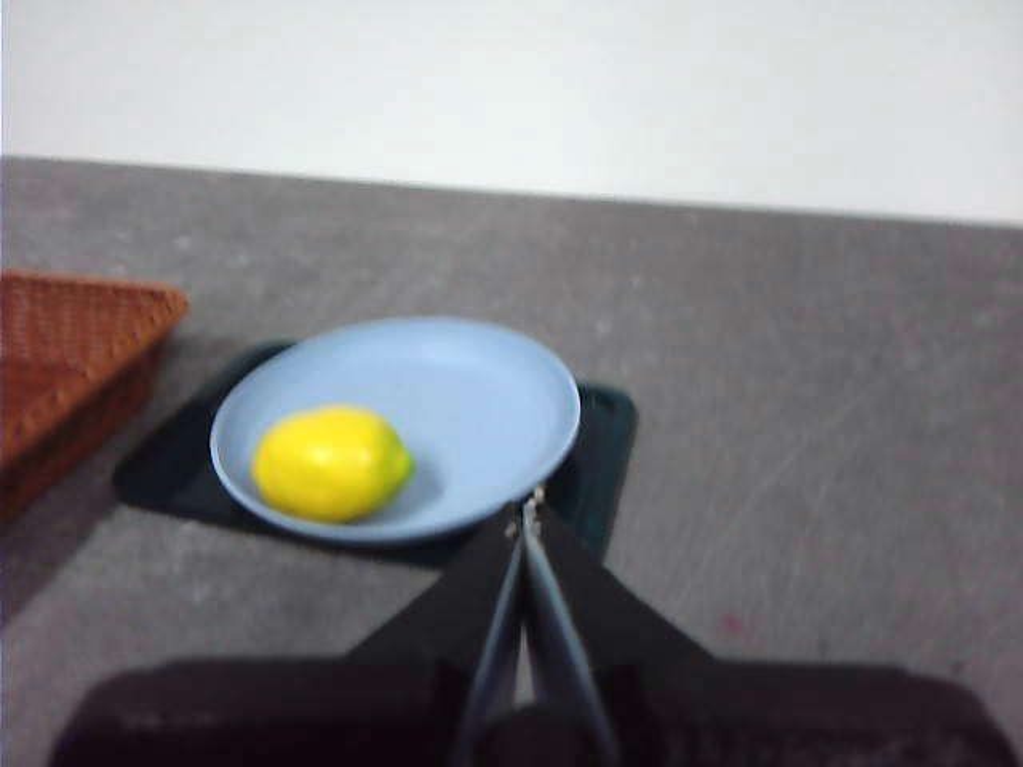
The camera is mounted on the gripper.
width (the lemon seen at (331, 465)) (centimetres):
7
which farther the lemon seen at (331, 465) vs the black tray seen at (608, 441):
black tray
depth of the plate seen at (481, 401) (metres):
0.44
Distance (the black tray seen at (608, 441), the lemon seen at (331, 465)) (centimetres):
16
